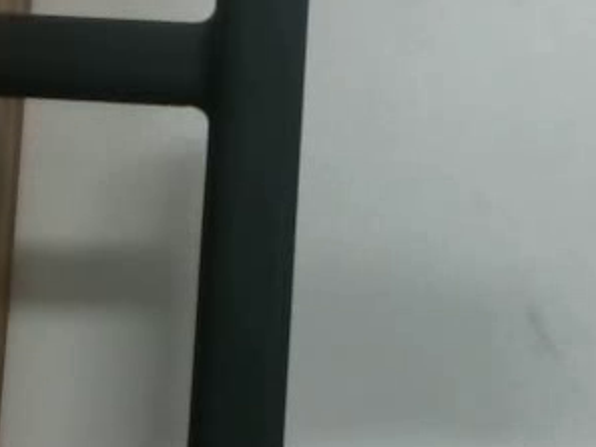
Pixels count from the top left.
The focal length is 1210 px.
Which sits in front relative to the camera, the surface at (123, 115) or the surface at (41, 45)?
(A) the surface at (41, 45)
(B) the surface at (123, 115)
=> (A)
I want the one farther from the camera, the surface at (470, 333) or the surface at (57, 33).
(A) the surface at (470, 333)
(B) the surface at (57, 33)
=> (A)
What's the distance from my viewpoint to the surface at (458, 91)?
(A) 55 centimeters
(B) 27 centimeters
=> (B)
